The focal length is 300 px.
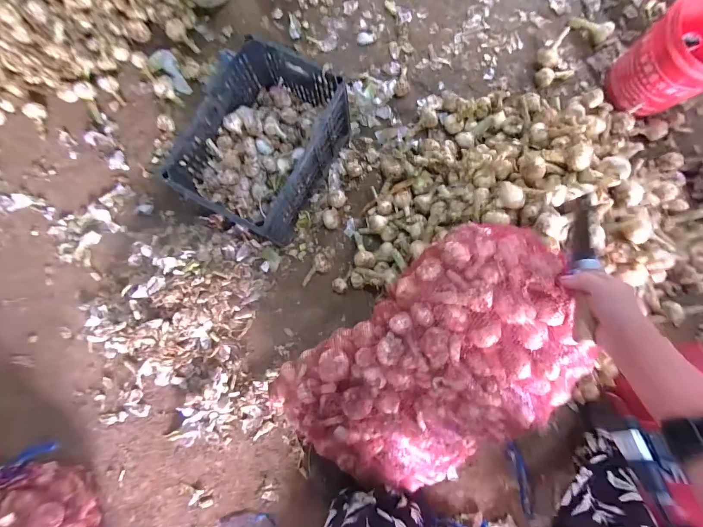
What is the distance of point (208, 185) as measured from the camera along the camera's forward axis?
2.642 feet

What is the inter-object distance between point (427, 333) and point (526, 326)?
0.16 metres

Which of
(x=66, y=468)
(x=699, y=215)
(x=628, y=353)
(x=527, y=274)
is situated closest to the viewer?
(x=628, y=353)

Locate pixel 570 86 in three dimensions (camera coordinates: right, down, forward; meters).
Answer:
(0.658, -0.533, 0.897)

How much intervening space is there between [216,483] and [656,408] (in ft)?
3.10

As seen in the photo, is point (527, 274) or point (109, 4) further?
point (109, 4)

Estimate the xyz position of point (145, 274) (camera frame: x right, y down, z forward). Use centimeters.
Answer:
(-55.9, 3.0, 81.2)

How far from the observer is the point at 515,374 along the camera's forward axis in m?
0.52

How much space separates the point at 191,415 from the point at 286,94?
2.998 ft

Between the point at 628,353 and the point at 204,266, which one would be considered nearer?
the point at 628,353

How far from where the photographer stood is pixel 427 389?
59.4cm

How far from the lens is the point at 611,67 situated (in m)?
0.88

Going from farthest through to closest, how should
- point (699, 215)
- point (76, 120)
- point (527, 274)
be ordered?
point (76, 120)
point (699, 215)
point (527, 274)

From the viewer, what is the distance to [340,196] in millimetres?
883

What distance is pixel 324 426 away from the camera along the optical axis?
64.1 cm

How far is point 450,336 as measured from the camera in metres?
0.54

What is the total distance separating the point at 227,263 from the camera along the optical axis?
84.0cm

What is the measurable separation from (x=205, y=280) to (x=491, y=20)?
114.6cm

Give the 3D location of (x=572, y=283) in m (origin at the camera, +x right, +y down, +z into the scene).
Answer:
(0.314, 0.028, 0.423)

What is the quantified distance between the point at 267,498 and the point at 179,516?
0.23m

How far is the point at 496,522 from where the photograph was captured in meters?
0.80

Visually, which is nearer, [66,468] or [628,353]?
[628,353]

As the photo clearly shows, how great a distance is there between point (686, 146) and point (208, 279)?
1436mm
